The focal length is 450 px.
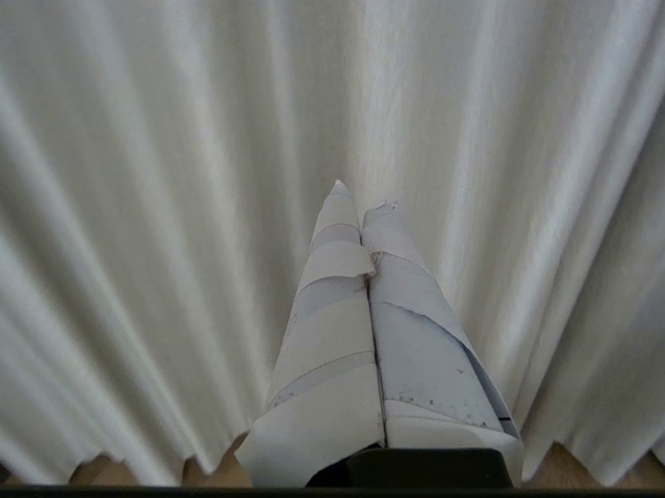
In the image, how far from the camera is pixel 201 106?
40.2 centimetres

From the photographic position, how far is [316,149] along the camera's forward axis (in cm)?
53.8

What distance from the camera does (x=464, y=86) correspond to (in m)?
0.455

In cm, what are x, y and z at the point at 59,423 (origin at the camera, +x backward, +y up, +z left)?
(-100.0, -40.2, 62.5)

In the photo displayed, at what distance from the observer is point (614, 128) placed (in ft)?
1.440

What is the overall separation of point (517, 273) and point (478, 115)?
18.5cm

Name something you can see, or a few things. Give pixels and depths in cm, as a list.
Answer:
- curtains (85, 208): 56.2 cm

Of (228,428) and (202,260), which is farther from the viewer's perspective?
(228,428)

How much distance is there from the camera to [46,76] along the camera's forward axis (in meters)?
0.470

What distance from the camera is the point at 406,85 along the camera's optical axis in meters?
0.442

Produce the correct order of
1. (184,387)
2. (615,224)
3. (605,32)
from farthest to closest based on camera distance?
(184,387) > (615,224) > (605,32)

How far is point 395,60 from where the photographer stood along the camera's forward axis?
421 millimetres

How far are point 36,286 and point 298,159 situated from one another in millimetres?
390

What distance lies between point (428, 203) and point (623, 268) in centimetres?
25.5

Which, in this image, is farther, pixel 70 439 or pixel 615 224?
pixel 70 439

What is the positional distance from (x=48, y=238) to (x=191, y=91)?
1.104ft

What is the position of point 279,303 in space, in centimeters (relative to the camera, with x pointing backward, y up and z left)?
(-64.2, -7.8, 7.6)

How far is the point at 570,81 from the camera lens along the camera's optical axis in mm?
396
